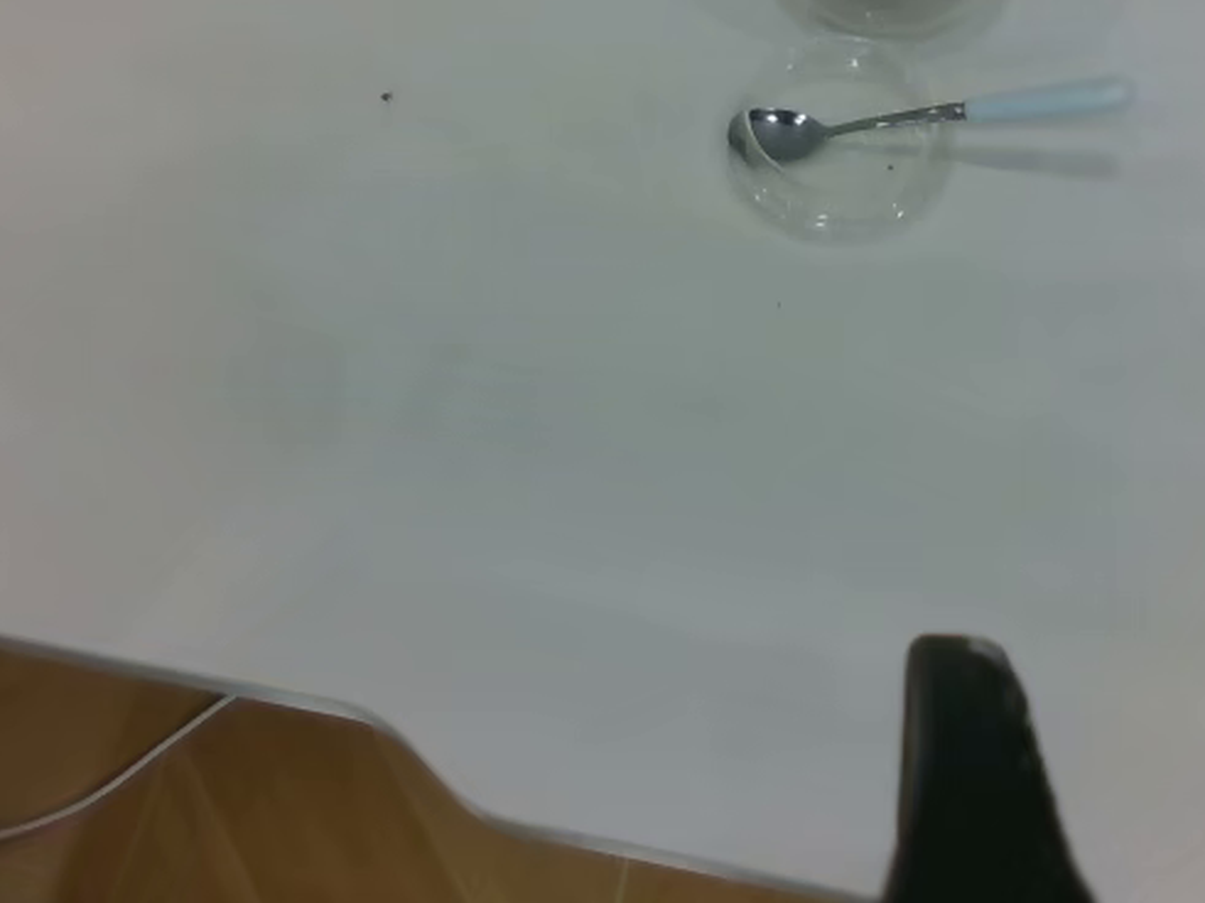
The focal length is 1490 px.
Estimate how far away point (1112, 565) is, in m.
0.494
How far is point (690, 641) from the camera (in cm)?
48.9
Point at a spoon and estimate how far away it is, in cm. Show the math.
Position in the image: (789, 136)
Edges: (729, 139), (1128, 103)
Span in the image = √((1128 - 729)² + (139 - 103)²) = 401 px
Real span ≈ 15.6 cm
Depth = focal length × real span / span in the image = 1490 × 15.6 / 401 = 58.0 cm
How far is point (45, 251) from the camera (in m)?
0.578
